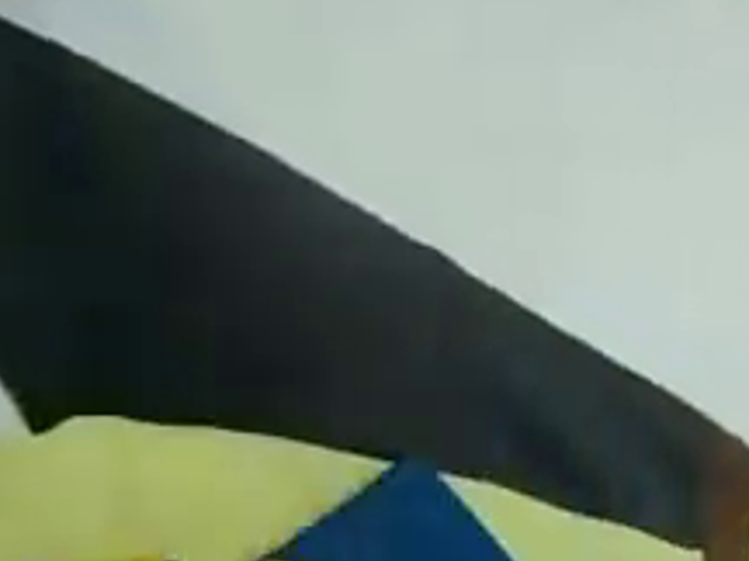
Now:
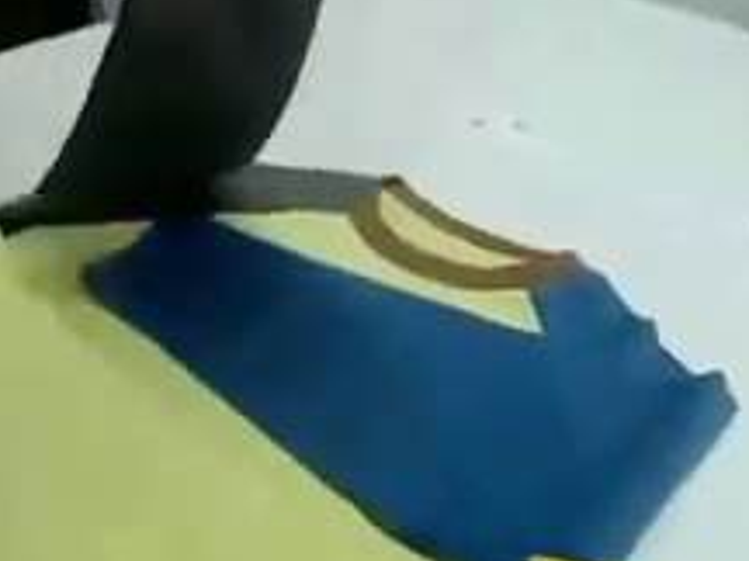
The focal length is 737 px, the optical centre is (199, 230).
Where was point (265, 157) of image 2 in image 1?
[572, 331]
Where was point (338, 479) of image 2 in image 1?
out of view
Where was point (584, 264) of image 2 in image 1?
out of view
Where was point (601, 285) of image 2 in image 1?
out of view
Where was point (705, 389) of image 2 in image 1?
out of view
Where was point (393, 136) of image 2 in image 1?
out of view
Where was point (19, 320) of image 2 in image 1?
out of view
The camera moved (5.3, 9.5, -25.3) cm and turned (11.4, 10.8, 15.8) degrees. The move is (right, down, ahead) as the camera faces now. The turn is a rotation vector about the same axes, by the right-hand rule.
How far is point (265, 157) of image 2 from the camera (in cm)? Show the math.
In image 1: (572, 331)
Lens distortion: too large to triangulate
Estimated depth ≈ 49.3 cm
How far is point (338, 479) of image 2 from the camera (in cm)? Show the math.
In image 1: out of view, so can't triangulate
Estimated depth ≈ 25.7 cm
